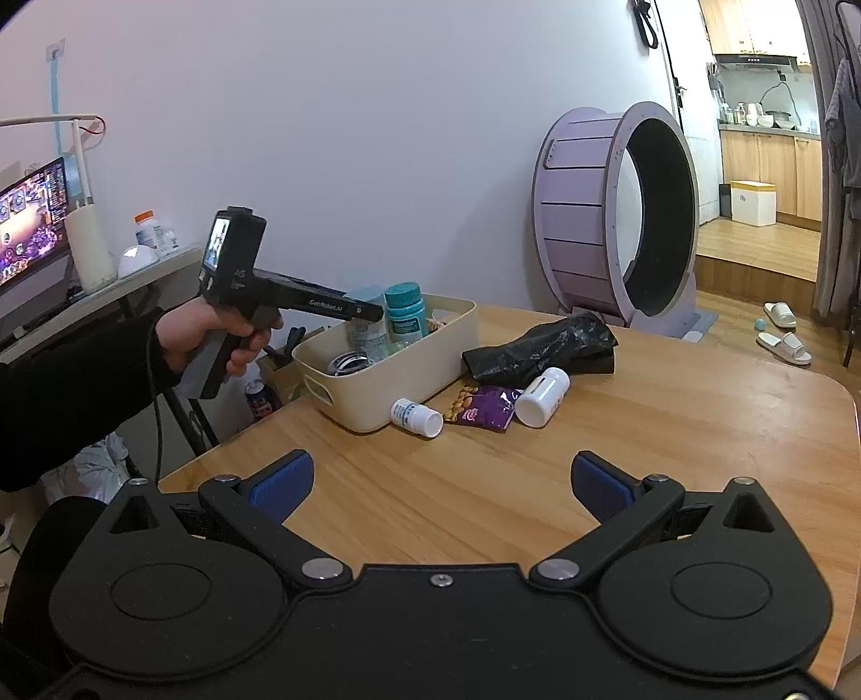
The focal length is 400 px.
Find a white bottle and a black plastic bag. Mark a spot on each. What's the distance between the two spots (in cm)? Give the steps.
White bottle: pixel (539, 402), depth ≈ 32.8 cm
Black plastic bag: pixel (575, 343), depth ≈ 38.1 cm
Difference across the image ≈ 7.1 cm
Depth difference = 38.1 - 32.8 = 5.3 cm
Total distance = √(difference across the image² + depth difference²) = √(7.1² + 5.3²) = 8.9 cm
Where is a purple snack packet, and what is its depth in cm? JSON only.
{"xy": [479, 407], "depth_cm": 37.1}
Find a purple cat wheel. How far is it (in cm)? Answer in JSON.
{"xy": [575, 188], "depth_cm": 102.7}
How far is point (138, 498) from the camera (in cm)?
6.6
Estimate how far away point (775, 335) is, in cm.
118.5
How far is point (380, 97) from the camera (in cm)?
88.5
